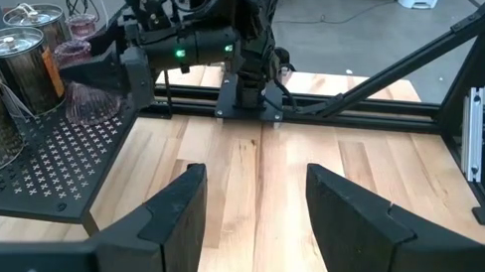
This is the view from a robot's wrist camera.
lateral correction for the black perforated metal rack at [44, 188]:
left
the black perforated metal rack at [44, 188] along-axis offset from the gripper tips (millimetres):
189
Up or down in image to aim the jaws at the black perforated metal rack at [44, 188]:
down
